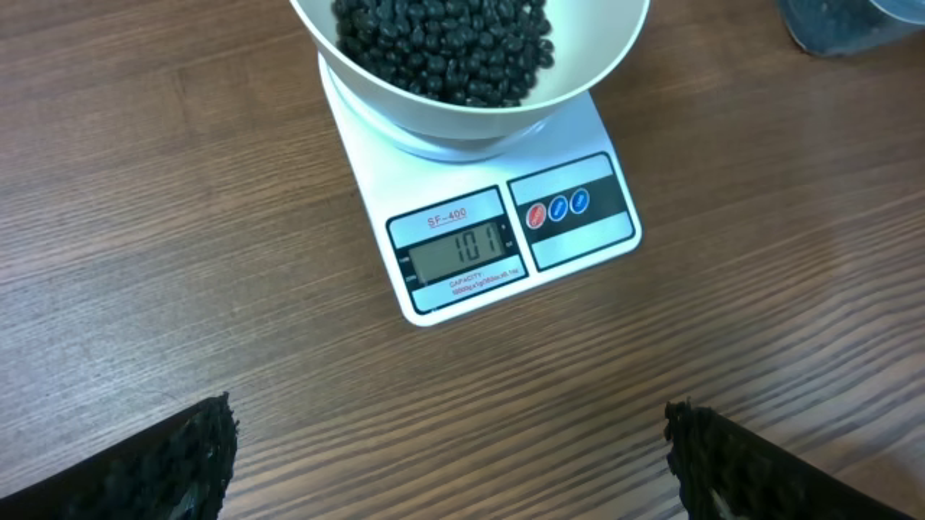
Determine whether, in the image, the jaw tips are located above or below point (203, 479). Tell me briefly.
The jaw tips appear above point (203, 479) in the image.

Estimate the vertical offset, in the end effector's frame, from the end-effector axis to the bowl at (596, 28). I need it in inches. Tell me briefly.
It's 3 inches up in the gripper's frame.

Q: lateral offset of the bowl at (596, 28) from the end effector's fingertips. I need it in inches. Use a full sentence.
The lateral shift required before the jaws line up with the bowl at (596, 28) is 3 inches to the right.

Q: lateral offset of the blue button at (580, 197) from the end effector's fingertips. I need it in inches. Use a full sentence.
The lateral shift required before the jaws line up with the blue button at (580, 197) is 3 inches to the right.

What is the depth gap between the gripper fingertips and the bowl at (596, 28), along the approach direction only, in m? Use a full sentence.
The approach-axis offset between the TCP and the bowl at (596, 28) is 0.20 meters.

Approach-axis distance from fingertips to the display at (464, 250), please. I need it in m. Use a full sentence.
The along-axis distance from the fingertips to the display at (464, 250) works out to 0.17 meters.

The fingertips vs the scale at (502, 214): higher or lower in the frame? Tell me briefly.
In the frame, the fingertips appear lower than the scale at (502, 214).

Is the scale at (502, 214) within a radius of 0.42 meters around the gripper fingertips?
yes

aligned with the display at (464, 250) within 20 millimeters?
no

